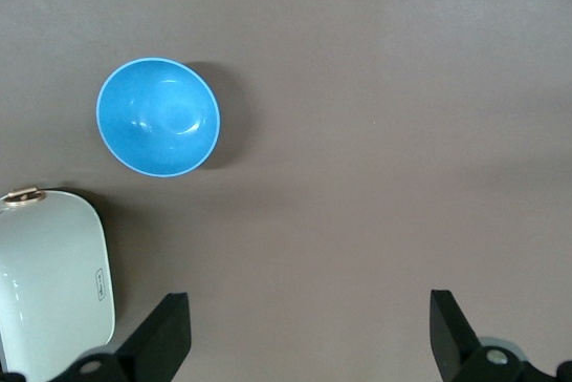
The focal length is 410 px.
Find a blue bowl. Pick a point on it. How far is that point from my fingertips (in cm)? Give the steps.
Where the fingertips would meet: pixel (311, 298), depth ≈ 16.4 cm
Blue bowl: pixel (158, 113), depth ≈ 49.1 cm
Ahead = object depth - fingertip depth = 49.1 - 16.4 = 32.7 cm
Right of the fingertips ≈ -20.7 cm
Down from the fingertips ≈ -10.0 cm
Straight-line distance = √(ahead² + right² + down²) = √(32.7² + (-20.7)² + (-10.0)²) = 40.0 cm
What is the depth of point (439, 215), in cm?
55.0
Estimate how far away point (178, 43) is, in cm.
48.4
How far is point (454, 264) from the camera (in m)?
0.569
